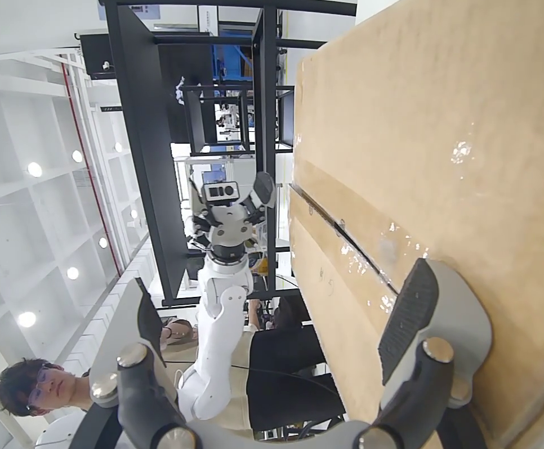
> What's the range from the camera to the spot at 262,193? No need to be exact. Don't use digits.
Seventeen inches.
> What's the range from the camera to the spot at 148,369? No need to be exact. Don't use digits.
Three inches.
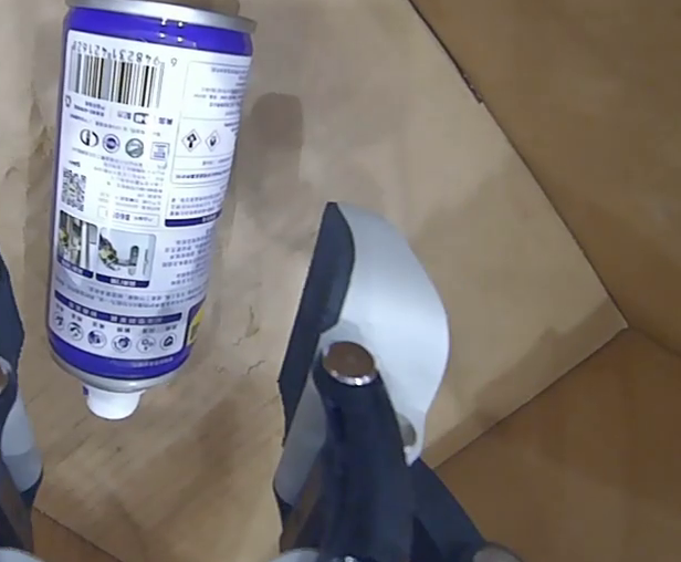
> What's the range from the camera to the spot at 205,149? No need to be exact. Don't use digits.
Four inches.
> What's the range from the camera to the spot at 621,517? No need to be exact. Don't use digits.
Eight inches.
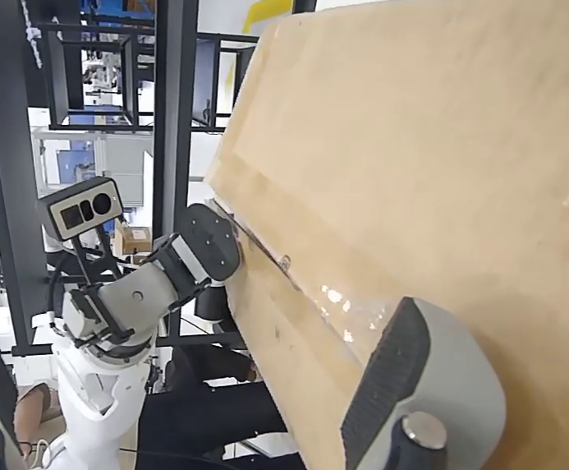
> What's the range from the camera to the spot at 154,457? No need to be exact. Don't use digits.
Thirty inches.
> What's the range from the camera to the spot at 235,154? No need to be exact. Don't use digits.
Twelve inches.
